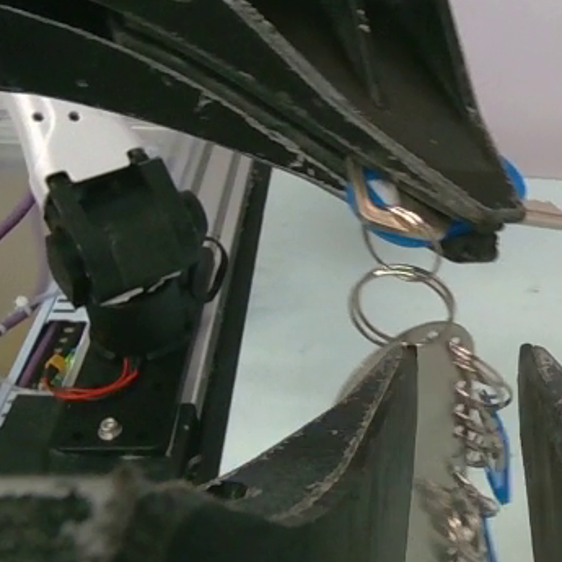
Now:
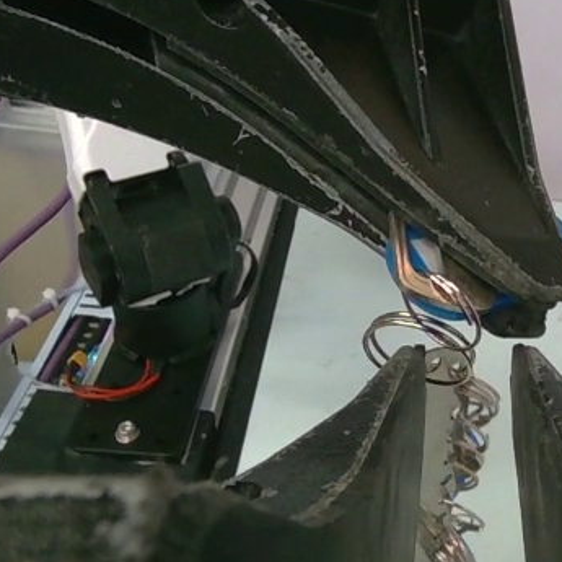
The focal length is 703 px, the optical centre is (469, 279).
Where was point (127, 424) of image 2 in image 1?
[110, 421]
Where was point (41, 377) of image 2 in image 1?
[20, 382]
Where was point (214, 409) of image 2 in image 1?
[194, 401]
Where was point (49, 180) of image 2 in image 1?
[11, 188]
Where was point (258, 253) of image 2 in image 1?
[228, 248]
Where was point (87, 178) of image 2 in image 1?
[49, 180]
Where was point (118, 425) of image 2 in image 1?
[100, 423]
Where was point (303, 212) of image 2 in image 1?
[271, 205]
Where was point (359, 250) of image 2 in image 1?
[328, 238]
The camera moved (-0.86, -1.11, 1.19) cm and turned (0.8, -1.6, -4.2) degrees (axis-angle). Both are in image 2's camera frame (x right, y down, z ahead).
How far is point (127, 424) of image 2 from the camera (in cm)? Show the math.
In image 1: (110, 421)
Lens distortion: small
With the camera's turn undone = (110, 421) rotated by (-0.8, 1.6, 4.2) degrees = (124, 403)
Shift in y = 403 - 424 = -21 px
Pixels from centre = 403 - 279 = 124 px
Depth = (focal length × move down - pixels from centre × move ahead) / shift = (703 × (-1.11) - 124 × 1.19) / (-21) = (-780.33 - 147.56) / (-21) = -927.89 / (-21) = 44.2 cm
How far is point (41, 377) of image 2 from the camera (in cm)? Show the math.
In image 1: (20, 382)
Lens distortion: too large to triangulate
Depth by eye ≈ 47.1 cm
